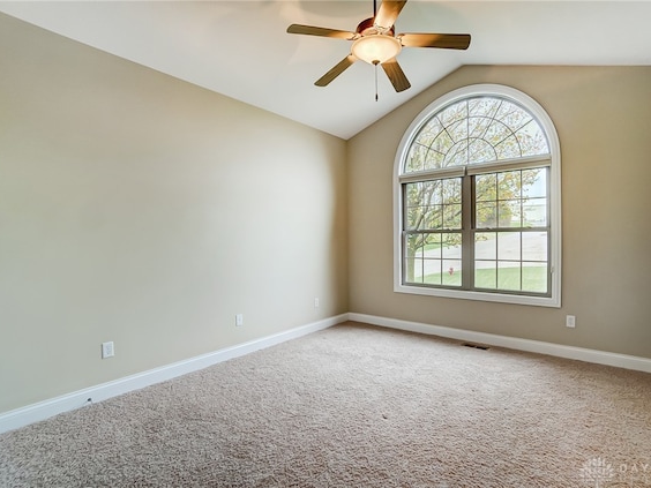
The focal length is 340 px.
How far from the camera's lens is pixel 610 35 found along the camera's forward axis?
8.68 ft

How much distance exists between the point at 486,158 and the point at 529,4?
1722mm

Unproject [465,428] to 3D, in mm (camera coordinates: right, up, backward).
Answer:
(937, -1231, -2197)

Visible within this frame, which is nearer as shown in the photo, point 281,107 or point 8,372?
point 8,372

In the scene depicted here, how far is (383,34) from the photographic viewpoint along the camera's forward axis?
2.06 m

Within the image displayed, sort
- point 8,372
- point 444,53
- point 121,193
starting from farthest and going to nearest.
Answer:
point 444,53 → point 121,193 → point 8,372

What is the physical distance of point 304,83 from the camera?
143 inches

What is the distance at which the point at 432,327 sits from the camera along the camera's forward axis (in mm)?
4354

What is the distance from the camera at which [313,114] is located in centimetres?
430

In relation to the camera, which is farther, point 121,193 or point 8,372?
point 121,193

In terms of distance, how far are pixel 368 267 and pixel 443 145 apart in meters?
1.99

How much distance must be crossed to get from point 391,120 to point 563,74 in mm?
2027

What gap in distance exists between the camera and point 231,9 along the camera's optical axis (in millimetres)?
2581

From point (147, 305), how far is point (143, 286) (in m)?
0.17

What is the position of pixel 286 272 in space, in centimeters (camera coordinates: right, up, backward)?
(-49, -37, -431)

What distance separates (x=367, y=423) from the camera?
2.28m

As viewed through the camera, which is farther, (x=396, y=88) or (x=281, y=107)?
(x=281, y=107)

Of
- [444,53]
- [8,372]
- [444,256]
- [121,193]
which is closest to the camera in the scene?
[8,372]

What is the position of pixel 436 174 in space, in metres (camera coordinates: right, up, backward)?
(1.46, 0.90, -4.33)

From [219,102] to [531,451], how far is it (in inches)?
155

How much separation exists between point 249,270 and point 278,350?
97cm

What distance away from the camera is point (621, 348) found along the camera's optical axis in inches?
123

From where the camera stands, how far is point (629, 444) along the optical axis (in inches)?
77.6
